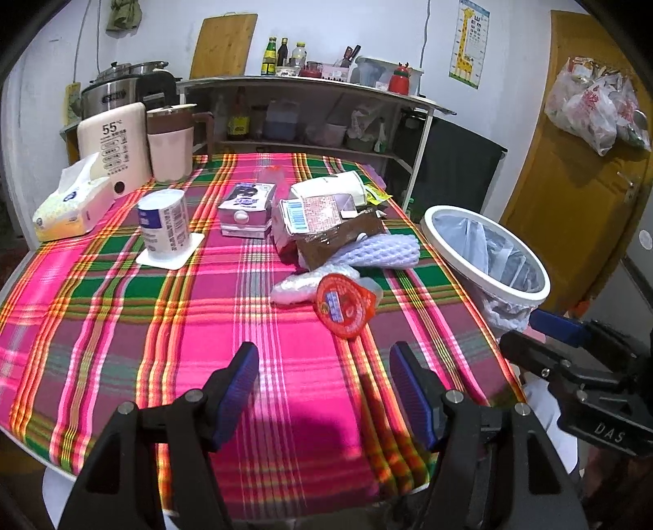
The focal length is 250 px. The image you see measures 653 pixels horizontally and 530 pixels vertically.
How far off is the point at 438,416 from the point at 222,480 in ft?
0.372

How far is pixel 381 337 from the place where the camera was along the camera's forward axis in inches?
7.24

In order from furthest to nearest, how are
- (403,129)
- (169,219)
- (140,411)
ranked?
(403,129) > (169,219) > (140,411)

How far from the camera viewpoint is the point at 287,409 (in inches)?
5.26

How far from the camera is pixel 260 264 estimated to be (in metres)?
0.228

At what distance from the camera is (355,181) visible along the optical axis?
11.48 inches

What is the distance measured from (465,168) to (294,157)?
1213 millimetres

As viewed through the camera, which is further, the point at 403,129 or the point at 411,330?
the point at 403,129

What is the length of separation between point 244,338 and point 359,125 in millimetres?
1191

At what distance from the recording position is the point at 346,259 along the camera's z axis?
0.214 m

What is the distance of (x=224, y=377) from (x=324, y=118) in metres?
1.405

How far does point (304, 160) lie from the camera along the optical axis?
1.544 ft

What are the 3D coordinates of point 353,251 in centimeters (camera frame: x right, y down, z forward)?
(2.6, -2.5, 21.4)

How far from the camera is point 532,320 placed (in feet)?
0.483

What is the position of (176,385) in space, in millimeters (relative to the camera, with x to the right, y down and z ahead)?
(-93, 67, 130)

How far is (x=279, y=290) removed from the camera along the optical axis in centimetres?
18.2

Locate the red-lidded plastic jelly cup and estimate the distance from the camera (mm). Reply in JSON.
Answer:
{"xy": [345, 304], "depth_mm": 167}

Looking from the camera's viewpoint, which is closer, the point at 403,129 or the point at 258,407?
the point at 258,407
